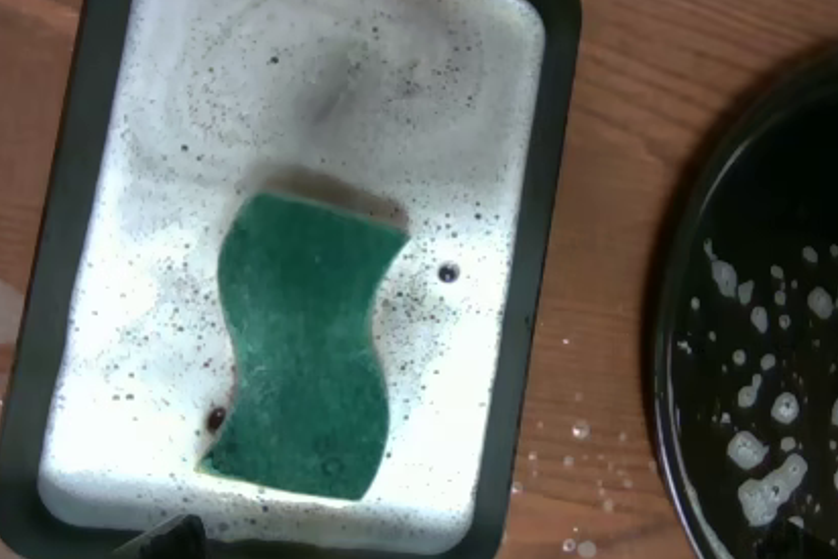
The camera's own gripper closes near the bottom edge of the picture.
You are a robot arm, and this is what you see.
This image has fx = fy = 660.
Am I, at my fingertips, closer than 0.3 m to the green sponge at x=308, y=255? yep
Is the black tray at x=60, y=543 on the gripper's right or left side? left
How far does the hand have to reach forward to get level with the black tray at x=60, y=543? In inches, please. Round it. 4
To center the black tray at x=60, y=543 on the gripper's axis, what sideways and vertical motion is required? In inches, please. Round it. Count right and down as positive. (-6, 4)
